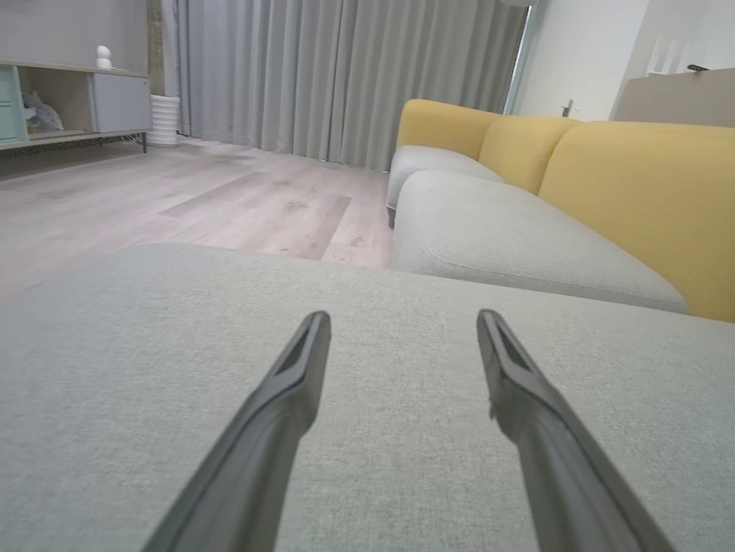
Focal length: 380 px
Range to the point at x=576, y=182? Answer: 50.2 inches
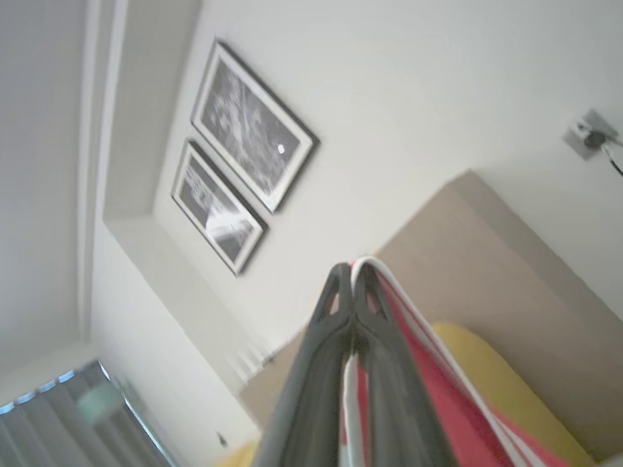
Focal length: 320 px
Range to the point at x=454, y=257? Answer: 28.8 inches
